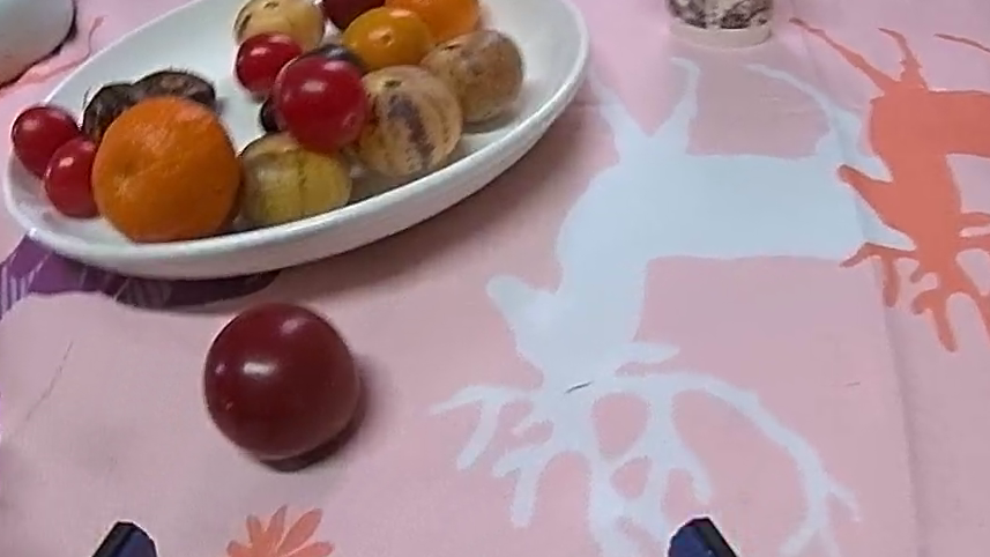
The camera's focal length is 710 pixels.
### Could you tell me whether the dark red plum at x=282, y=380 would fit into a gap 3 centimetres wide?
no

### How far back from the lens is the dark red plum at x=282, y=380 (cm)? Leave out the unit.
16.7

